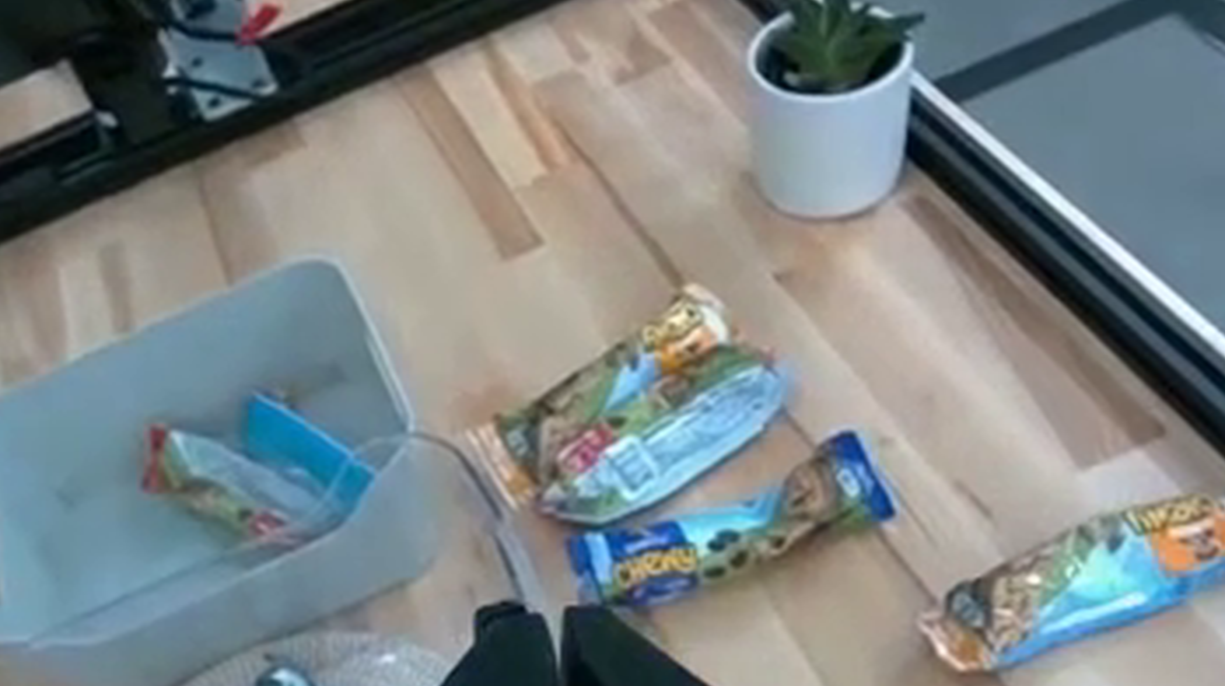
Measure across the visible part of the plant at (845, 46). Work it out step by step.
Real size: about 5.1 cm
Opposite edges: (791, 13), (884, 70)
Apparent size = sqrt((884 - 791)^2 + (70 - 13)^2) = 109 px
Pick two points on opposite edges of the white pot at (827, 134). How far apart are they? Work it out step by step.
Real size: about 7.1 cm
Opposite edges: (754, 117), (908, 117)
Apparent size = 908 - 754 = 154 px
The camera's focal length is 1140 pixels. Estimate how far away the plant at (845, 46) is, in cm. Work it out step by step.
Distance from the camera = focal length * real size / apparent size = 1140 * 5.1 / 109 = 53.3 cm
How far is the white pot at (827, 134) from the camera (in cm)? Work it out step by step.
Distance from the camera = focal length * real size / apparent size = 1140 * 7.1 / 154 = 52.6 cm
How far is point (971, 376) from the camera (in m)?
0.493
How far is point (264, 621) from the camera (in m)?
0.477
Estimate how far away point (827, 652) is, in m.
0.436
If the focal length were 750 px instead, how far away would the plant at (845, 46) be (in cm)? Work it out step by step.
Distance from the camera = focal length * real size / apparent size = 750 * 5.1 / 109 = 35.1 cm
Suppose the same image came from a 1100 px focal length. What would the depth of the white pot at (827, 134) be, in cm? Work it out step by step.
Distance from the camera = focal length * real size / apparent size = 1100 * 7.1 / 154 = 50.7 cm
